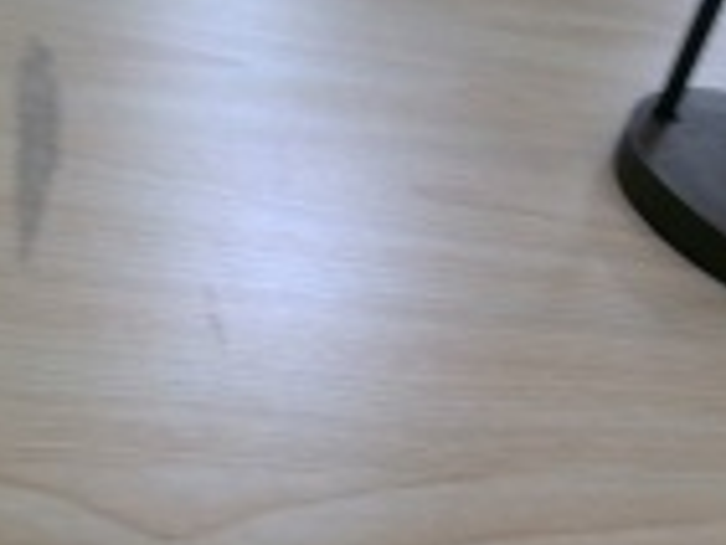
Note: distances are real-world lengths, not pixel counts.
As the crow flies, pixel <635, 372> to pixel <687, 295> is four centimetres.
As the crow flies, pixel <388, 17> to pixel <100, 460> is twenty-two centimetres.
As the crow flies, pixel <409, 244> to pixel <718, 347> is seven centimetres.
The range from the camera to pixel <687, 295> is twenty-seven centimetres.
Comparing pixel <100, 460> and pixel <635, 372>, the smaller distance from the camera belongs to pixel <100, 460>.
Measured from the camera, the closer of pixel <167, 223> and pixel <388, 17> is pixel <167, 223>.
